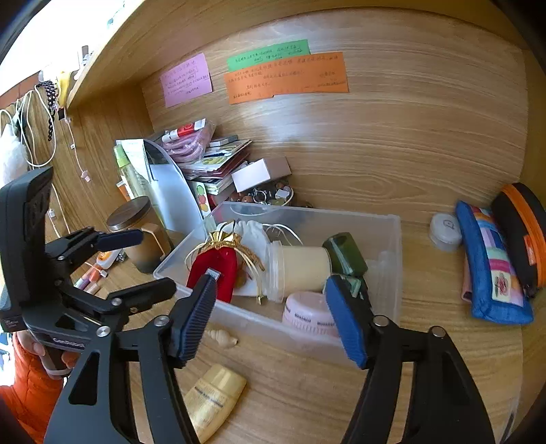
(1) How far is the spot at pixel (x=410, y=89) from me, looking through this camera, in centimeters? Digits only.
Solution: 19.2
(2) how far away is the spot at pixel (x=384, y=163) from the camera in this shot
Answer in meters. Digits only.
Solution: 0.279
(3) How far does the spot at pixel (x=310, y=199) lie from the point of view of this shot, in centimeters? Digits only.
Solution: 38.0
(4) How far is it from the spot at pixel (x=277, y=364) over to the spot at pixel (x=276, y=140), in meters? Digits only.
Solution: 0.332
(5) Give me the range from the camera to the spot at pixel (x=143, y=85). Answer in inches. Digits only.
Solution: 14.5
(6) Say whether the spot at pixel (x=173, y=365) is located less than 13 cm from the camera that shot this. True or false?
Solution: true
